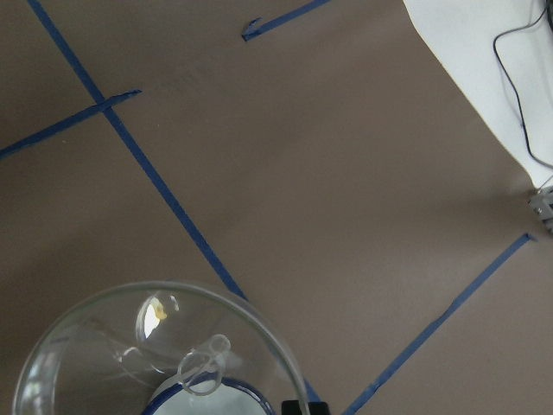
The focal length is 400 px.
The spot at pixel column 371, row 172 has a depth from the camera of 19 inches.
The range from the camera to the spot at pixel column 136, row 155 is 16 inches.
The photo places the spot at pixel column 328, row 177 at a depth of 18 inches.
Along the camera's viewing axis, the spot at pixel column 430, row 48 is 21 inches out.
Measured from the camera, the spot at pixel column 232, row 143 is 17 inches away.
